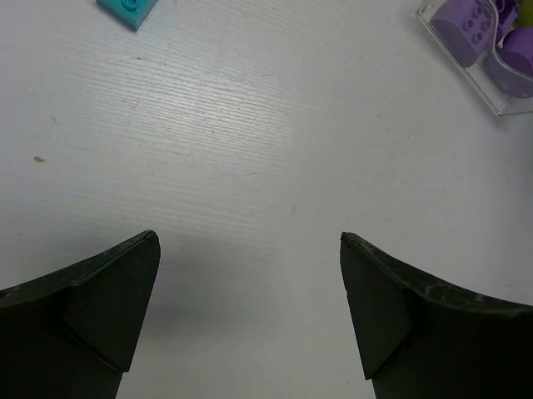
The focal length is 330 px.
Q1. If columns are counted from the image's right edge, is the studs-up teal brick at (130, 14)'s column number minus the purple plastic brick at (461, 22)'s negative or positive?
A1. positive

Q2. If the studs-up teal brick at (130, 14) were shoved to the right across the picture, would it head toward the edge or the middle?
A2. the middle

